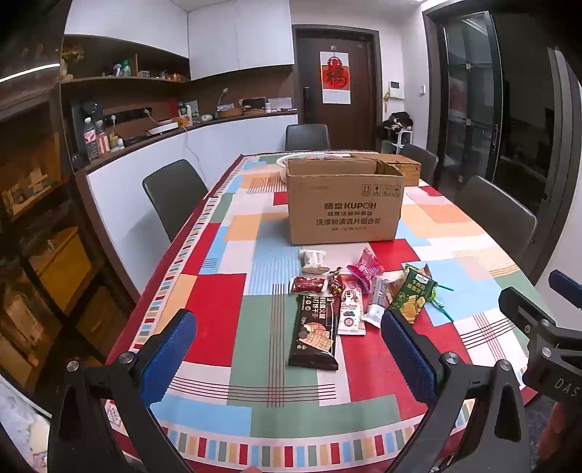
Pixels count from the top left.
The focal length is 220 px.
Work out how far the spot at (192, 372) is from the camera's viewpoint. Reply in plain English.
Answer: The depth of the spot at (192, 372) is 9.7 inches.
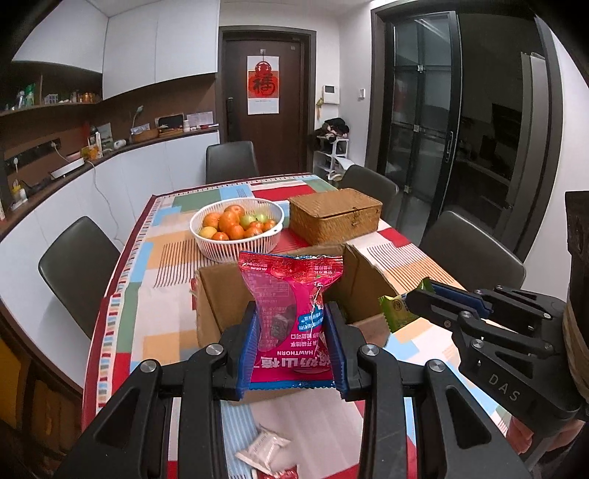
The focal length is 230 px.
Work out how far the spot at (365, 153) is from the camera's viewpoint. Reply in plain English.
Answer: The depth of the spot at (365, 153) is 72.6 inches.
